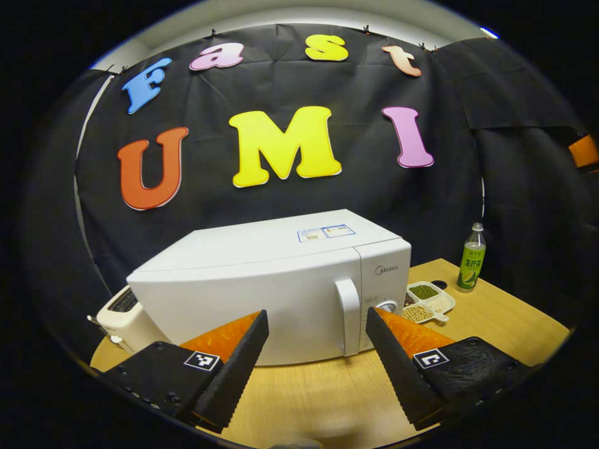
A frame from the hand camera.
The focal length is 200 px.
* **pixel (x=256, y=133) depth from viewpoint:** 23 inches.
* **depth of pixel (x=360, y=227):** 12 inches.
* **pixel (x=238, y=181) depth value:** 23 inches.
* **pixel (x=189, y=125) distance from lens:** 21 inches.
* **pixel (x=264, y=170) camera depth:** 23 inches.
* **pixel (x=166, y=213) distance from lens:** 22 inches.
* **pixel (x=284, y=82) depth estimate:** 21 inches.
